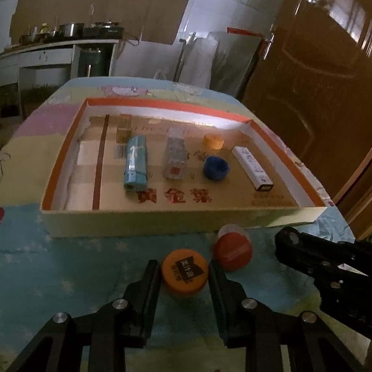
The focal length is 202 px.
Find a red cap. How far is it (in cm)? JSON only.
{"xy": [233, 252], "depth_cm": 14.9}
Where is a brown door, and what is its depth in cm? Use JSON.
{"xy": [335, 82], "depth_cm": 44.1}
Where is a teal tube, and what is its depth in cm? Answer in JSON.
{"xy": [137, 163], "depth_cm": 19.3}
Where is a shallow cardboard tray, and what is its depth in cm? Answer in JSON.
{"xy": [181, 224], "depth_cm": 15.9}
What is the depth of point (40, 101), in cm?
123.3
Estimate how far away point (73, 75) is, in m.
1.159
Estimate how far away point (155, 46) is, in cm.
142.5
